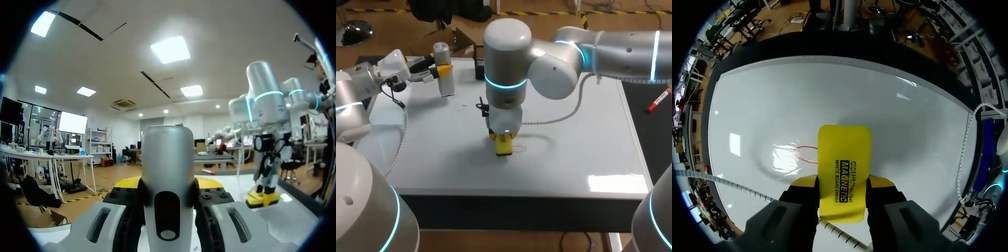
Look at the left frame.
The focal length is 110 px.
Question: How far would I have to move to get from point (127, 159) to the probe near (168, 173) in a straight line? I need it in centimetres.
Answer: ~556cm

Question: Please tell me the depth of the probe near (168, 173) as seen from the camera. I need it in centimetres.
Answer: ~8cm

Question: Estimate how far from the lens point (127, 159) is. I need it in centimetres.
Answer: ~504cm

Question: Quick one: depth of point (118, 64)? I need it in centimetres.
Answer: ~193cm

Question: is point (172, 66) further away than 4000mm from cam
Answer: no

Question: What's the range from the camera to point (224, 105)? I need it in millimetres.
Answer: ~4232mm

